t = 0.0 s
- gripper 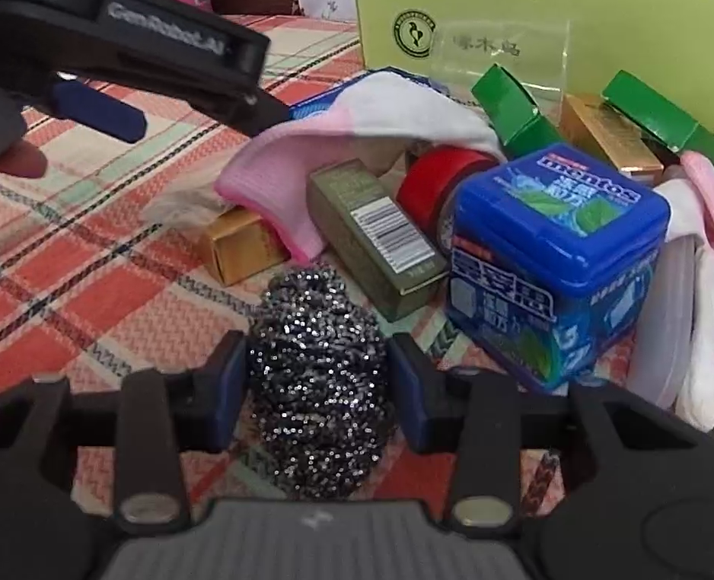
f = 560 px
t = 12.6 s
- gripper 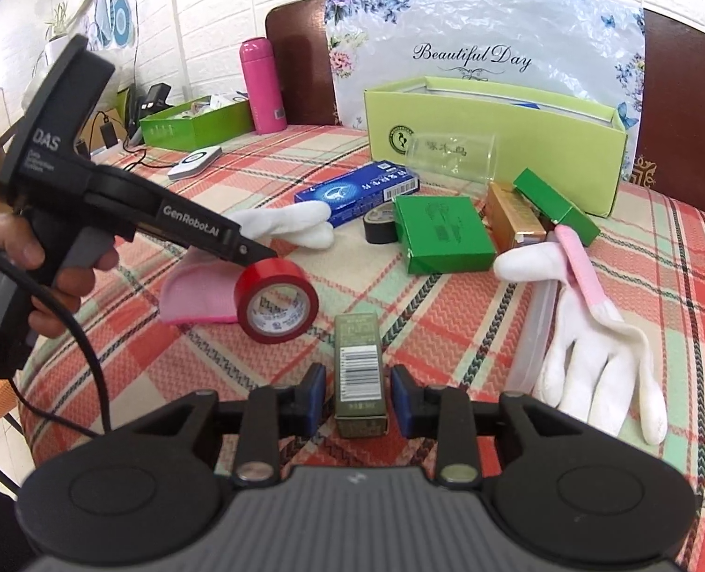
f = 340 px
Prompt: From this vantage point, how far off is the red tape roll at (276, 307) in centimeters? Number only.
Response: 19.5

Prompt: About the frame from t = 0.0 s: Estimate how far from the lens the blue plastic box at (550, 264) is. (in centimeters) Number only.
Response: 14.9

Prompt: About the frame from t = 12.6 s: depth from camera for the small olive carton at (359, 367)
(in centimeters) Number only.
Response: 13.6

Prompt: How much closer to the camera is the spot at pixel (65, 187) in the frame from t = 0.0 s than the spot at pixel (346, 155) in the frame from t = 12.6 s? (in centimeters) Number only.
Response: 12.7

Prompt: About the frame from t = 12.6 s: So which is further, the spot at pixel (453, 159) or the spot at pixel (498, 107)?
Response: spot at pixel (453, 159)

